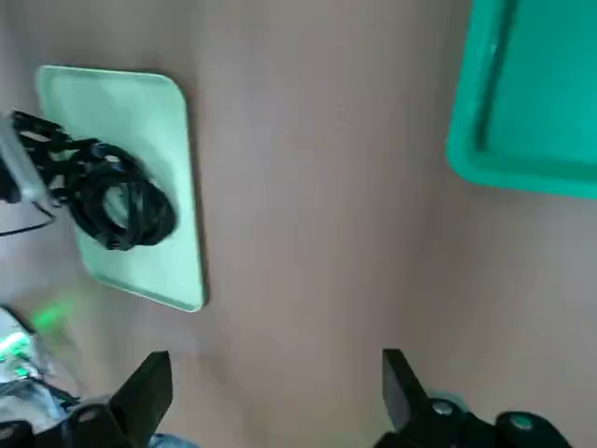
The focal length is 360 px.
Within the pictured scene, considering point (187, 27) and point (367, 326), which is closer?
point (187, 27)

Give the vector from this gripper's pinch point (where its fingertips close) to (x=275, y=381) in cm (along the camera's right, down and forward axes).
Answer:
(-3.4, 21.9, 47.6)

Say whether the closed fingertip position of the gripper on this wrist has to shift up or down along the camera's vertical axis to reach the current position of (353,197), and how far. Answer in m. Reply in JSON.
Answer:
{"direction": "up", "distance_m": 0.089}

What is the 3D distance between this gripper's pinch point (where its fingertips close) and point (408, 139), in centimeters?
29.9

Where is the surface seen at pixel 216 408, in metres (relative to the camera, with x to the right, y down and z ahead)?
(-0.170, 0.376, 0.739)

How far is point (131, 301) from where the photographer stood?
69.8cm

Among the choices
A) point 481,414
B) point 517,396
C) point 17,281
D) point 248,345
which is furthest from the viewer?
point 17,281

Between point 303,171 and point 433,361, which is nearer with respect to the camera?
point 303,171

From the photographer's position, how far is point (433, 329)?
0.47 m

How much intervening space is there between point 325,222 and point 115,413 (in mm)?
375

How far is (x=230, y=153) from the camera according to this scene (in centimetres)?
47.7

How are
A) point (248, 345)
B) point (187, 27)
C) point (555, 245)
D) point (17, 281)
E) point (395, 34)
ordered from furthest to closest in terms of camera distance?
point (17, 281) → point (248, 345) → point (187, 27) → point (555, 245) → point (395, 34)

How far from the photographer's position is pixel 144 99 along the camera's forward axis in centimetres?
48.7

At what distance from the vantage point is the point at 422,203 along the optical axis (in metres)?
0.41

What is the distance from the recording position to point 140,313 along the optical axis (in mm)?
703

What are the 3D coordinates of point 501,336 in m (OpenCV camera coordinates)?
(0.245, 0.135, 0.435)

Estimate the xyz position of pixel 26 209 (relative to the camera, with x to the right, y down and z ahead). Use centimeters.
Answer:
(-54.0, -3.2, 70.8)

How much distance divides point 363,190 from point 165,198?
0.978 feet

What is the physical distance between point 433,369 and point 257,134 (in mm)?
392

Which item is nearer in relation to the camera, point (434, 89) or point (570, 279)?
point (434, 89)

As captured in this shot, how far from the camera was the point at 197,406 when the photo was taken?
76.5 cm

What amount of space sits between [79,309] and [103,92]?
0.51m

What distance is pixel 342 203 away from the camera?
445 millimetres

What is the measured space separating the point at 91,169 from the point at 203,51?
0.828 ft

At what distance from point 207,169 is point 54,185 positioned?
25.7 cm

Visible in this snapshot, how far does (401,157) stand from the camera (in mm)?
395

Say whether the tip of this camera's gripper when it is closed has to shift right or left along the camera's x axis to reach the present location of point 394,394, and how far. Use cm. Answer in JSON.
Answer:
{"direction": "right", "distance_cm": 4.0}
